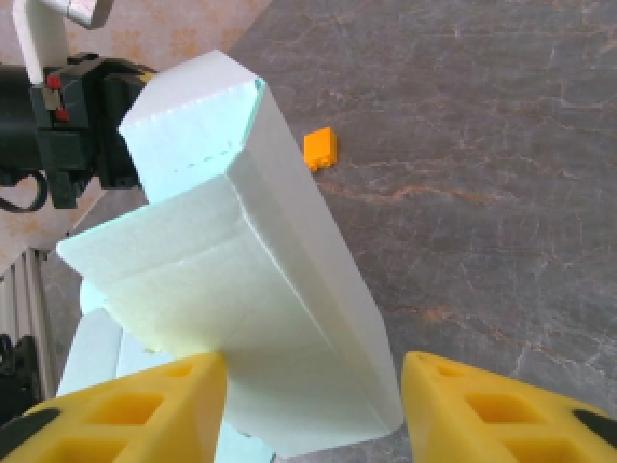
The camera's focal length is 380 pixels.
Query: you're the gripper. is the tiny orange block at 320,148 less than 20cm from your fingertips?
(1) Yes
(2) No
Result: 2
